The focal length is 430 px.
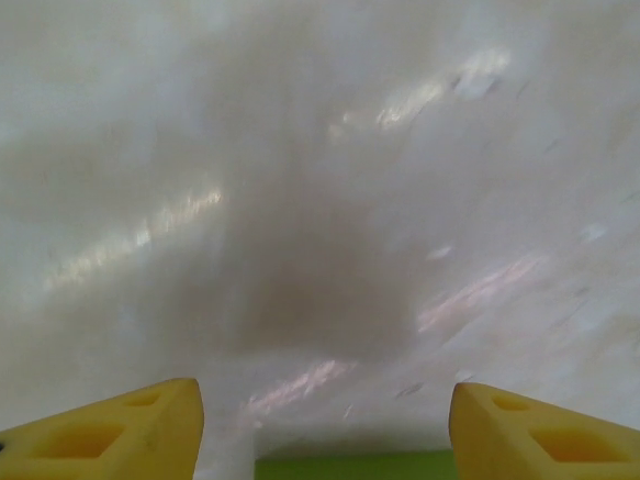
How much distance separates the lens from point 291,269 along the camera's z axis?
11.5cm

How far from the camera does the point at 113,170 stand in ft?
0.347

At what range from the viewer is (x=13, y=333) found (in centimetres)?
11.0

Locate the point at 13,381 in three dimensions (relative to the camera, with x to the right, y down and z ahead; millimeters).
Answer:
(-80, 37, 112)

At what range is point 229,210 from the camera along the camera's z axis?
111 mm

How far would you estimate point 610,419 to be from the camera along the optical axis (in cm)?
13.5

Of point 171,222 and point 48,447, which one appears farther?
point 171,222

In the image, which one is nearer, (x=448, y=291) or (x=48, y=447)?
(x=48, y=447)

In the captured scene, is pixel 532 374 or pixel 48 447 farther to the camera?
pixel 532 374

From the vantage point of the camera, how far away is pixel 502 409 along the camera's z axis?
0.076 metres

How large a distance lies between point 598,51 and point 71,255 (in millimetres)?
147

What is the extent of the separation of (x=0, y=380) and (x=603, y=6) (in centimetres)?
18.5

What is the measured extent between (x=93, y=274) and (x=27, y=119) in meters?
0.040

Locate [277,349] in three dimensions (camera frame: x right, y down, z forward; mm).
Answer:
(-12, 30, 119)

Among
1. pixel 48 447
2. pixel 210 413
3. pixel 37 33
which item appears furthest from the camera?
pixel 210 413

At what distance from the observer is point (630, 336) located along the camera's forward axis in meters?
0.131

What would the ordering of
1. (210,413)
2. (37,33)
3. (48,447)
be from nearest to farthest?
(48,447)
(37,33)
(210,413)

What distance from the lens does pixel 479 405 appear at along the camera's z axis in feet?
0.255

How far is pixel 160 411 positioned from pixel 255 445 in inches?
2.26

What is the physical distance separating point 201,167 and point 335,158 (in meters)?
0.034

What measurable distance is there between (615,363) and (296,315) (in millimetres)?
101

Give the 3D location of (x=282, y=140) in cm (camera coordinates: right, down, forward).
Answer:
(-0.9, -2.5, 10.9)

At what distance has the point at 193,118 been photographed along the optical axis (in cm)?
10.6
